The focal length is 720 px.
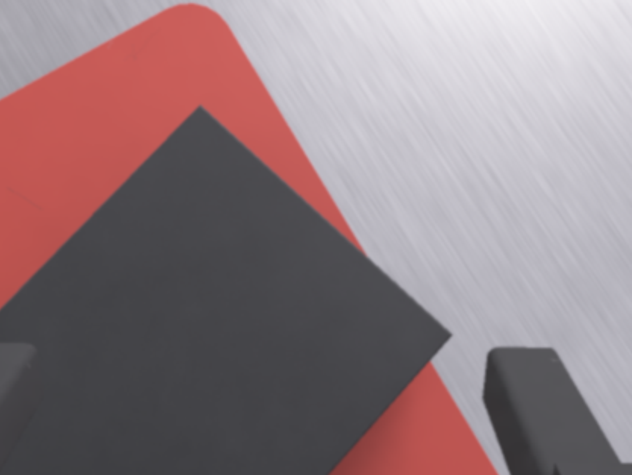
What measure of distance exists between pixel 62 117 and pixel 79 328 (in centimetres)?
9.4

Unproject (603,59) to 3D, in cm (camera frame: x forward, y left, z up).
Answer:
(28.0, -11.1, 6.8)

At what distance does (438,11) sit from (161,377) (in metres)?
0.173

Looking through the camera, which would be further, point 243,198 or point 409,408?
point 409,408

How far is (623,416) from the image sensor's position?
26.2 cm

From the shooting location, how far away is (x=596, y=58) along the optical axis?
0.918ft

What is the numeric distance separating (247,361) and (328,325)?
26mm

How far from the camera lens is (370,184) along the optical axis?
10.65 inches

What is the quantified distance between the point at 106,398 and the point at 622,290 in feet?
0.608

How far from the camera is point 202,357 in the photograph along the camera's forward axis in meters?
0.214

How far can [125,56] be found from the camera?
0.273 m

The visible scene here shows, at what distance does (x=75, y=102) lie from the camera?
0.270 m

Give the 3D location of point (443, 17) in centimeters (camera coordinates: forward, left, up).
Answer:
(28.0, -4.9, 8.5)

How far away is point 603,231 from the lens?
0.889 ft

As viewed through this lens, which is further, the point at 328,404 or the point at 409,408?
the point at 409,408

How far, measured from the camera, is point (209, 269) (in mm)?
218
